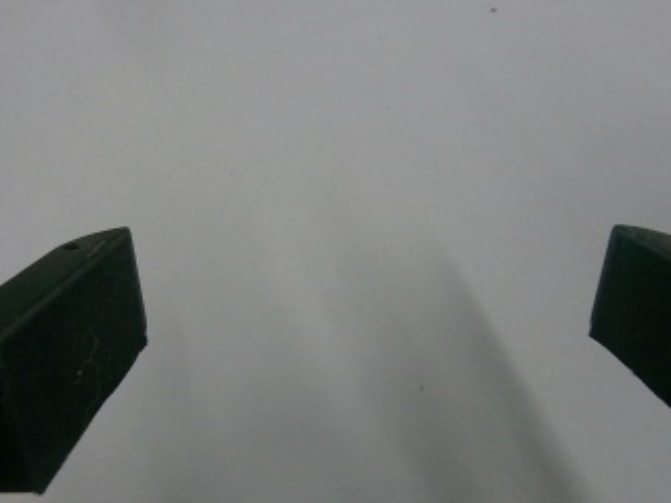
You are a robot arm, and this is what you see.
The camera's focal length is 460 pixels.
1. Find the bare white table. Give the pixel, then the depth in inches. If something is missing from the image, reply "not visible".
x=332, y=126, 7 in
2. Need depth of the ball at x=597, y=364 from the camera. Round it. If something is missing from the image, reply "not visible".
not visible
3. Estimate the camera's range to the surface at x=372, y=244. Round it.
6 in
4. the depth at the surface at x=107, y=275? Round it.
3 in
